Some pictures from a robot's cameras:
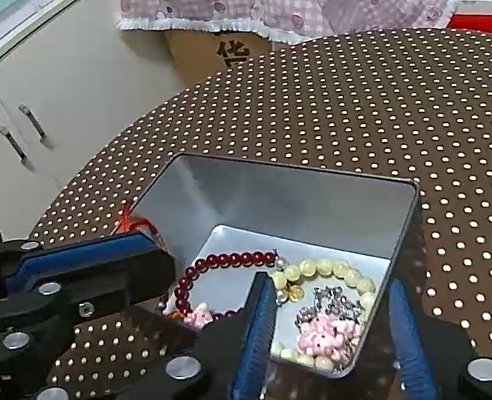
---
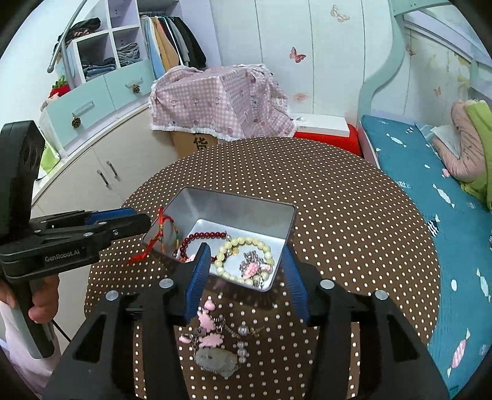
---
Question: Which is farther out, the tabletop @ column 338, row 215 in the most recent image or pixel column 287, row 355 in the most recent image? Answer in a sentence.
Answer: Between the tabletop @ column 338, row 215 in the most recent image and pixel column 287, row 355 in the most recent image, the object deeper in the scene is the tabletop @ column 338, row 215 in the most recent image.

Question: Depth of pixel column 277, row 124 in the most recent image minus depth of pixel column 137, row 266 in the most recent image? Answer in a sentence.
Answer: The range offset of pixel column 277, row 124 in the most recent image beyond pixel column 137, row 266 in the most recent image is 0.986 meters.

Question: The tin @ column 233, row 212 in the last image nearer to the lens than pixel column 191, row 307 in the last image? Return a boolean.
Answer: false

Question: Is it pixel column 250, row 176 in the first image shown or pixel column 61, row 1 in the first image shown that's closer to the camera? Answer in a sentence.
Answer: Comparing how far pixel column 250, row 176 in the first image shown and pixel column 61, row 1 in the first image shown are from the camera, the nearer is pixel column 250, row 176 in the first image shown.

